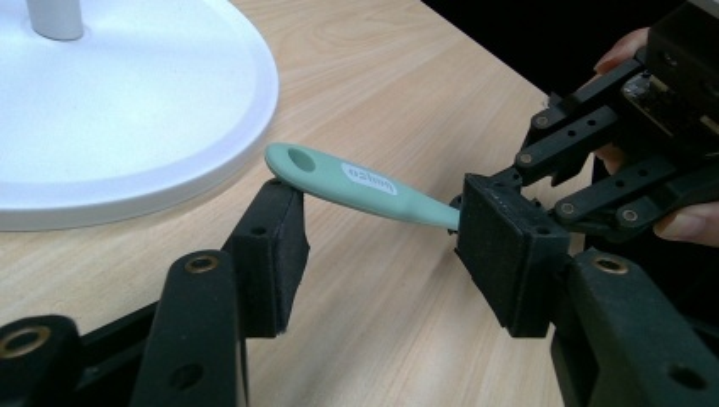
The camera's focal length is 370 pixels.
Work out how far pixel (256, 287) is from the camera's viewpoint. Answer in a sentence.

From where the picture was taken, pixel (256, 287) is about 7.8 cm away.

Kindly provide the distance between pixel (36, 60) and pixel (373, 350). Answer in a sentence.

Pixel (36, 60) and pixel (373, 350) are 18.9 cm apart.

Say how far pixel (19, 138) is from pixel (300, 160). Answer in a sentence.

The distance from pixel (19, 138) to pixel (300, 160) is 11.3 cm.

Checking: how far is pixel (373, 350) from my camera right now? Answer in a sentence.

From where the picture was taken, pixel (373, 350) is about 15.3 cm away.

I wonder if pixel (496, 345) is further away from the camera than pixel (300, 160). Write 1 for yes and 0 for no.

1

